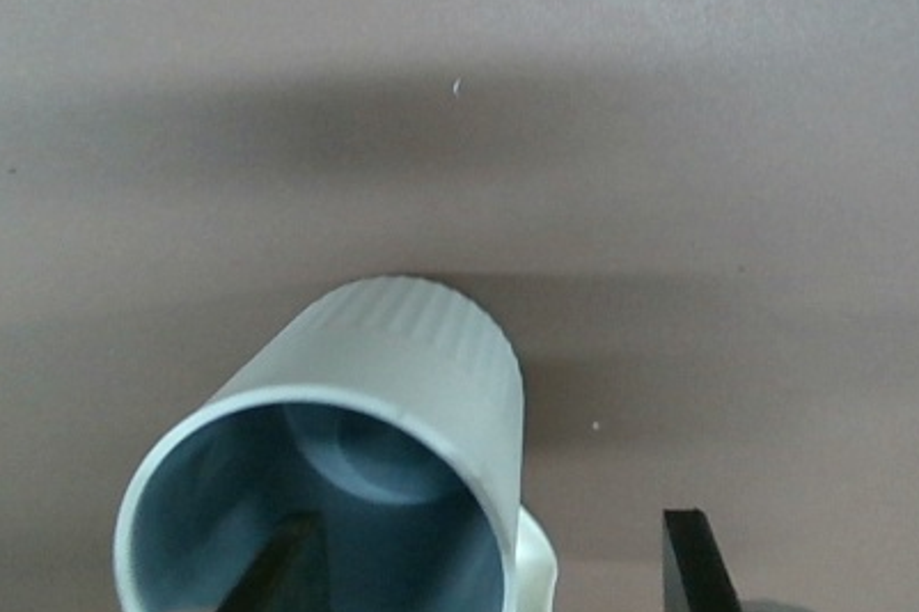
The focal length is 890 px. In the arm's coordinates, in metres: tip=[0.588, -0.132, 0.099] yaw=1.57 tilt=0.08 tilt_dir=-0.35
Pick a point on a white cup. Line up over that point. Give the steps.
White cup: pixel (438, 597)
Spot straight below the gripper: (505, 474)
Gap right in the picture ≈ -0.020 m
Gap up in the picture ≈ -0.047 m
Picture right, in the arm's axes = (cos(yaw), sin(yaw)) = (cos(1.57), sin(1.57)) = (0.001, 1.000)
Picture up, in the arm's axes = (-sin(yaw), cos(yaw)) = (-1.000, 0.001)
Move = gap right * picture right + gap up * picture up = -0.020 * (0.001, 1.000) + (-0.047) * (-1.000, 0.001) = (0.047, -0.020) m
New position = tip + move = (0.588, -0.132) + (0.047, -0.020) = (0.635, -0.152) m
Length of the move = sqrt(0.047^2 + (-0.020)^2) = 0.051 m
Already lined up (within 0.02 m)? 0.051 >= 0.02, so no
